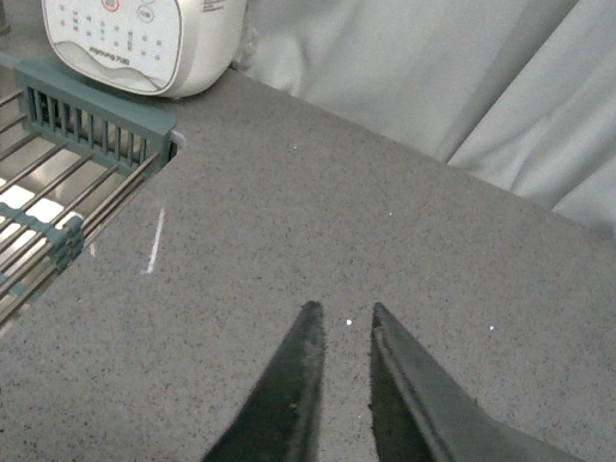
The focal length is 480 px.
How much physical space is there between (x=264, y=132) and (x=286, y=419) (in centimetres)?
54.9

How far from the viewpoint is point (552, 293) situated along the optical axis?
542 millimetres

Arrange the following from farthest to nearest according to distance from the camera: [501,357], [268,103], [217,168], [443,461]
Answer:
[268,103] > [217,168] > [501,357] > [443,461]

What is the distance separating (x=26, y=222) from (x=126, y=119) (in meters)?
0.154

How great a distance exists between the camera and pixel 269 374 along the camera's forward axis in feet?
0.249

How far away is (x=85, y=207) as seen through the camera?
0.519 meters

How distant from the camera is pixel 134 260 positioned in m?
0.405

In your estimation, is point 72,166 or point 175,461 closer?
point 175,461

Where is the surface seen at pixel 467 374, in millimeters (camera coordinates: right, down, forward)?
(142, 127, 428)

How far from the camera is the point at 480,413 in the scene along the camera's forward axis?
0.229 ft

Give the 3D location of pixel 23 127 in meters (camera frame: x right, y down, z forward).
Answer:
(-0.350, -0.127, 0.573)

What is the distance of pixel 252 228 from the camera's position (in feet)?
1.554

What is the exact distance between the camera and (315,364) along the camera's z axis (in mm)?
79

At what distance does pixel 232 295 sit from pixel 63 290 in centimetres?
13.4

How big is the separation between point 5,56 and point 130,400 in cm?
45.7

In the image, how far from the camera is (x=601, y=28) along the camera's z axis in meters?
0.516

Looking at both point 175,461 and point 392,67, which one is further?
point 392,67

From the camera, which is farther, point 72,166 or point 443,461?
point 72,166

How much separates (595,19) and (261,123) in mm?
385

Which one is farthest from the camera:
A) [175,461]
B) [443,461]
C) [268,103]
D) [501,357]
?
[268,103]

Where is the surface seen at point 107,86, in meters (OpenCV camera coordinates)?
(-0.237, -0.170, 0.555)

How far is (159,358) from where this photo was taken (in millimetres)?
352

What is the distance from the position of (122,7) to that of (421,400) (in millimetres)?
513
